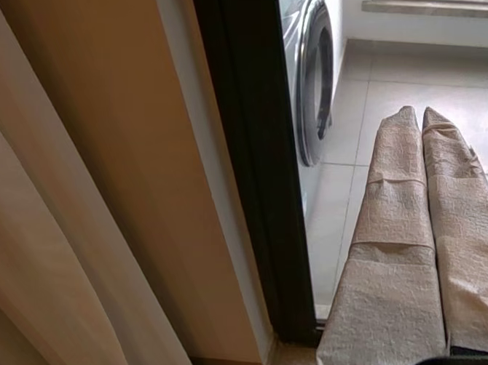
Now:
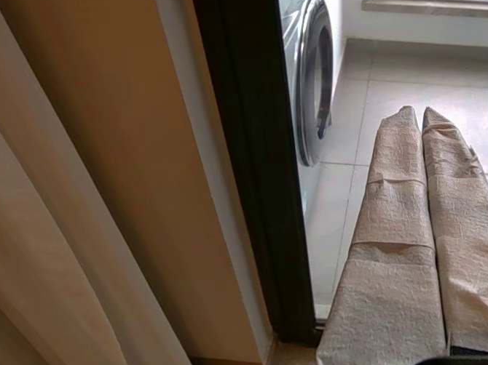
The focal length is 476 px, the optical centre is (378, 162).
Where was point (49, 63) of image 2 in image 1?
[50, 63]
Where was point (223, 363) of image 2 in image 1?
[223, 363]
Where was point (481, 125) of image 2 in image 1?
[482, 125]
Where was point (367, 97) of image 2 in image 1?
[367, 97]
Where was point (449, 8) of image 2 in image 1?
[448, 8]
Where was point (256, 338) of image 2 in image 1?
[257, 338]
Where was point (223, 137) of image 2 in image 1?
[223, 137]
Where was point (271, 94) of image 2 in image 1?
[271, 94]
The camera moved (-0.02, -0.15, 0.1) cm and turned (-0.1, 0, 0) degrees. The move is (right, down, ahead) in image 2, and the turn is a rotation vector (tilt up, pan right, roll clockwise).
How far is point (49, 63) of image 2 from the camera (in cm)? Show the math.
Match in image 1: (50, 63)
Lens distortion: small
Without the rotation = (50, 63) rotated by (0.1, 0, 0) degrees = (50, 62)
Disparity in x = 50 - 49 = 1 px, too small to triangulate
Depth ≈ 59.8 cm
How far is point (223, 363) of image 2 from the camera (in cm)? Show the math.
Match in image 1: (223, 363)
Lens distortion: small
Without the rotation = (223, 363) rotated by (0.1, 0, 0) degrees = (223, 362)
Disparity in y = 362 - 363 = -1 px, too small to triangulate
Depth ≈ 112.2 cm
